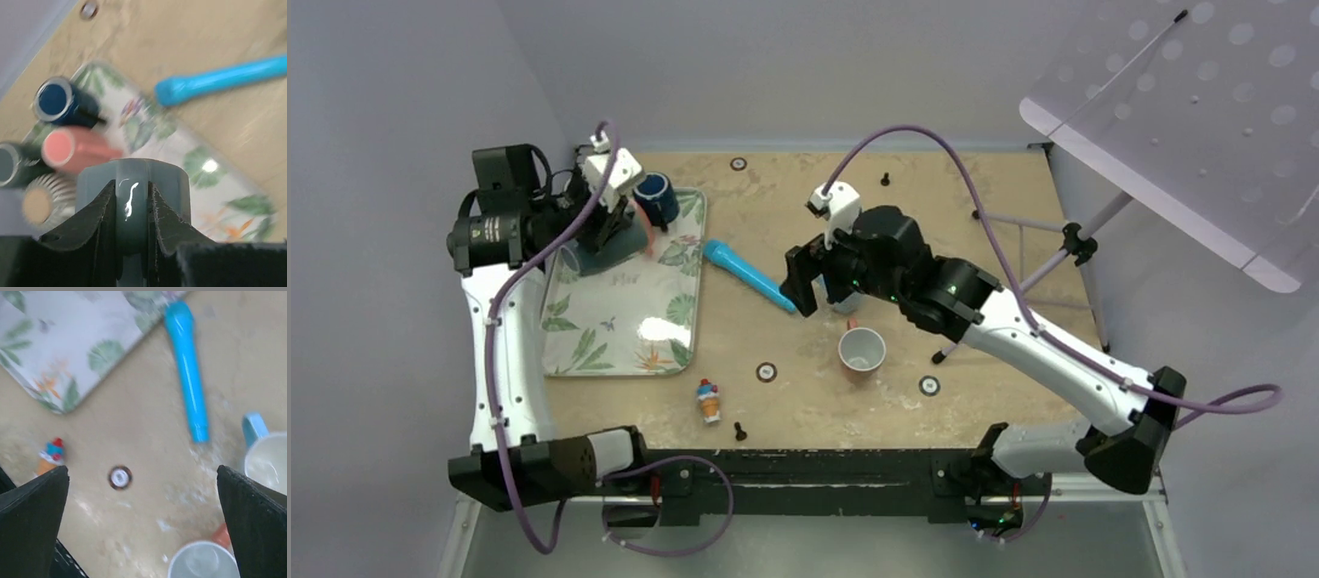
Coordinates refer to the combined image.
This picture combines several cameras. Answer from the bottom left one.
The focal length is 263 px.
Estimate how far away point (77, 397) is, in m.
0.464
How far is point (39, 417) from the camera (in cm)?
47.5
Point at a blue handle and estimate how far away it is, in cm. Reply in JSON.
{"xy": [256, 425], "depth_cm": 30.8}
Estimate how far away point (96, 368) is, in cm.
46.9
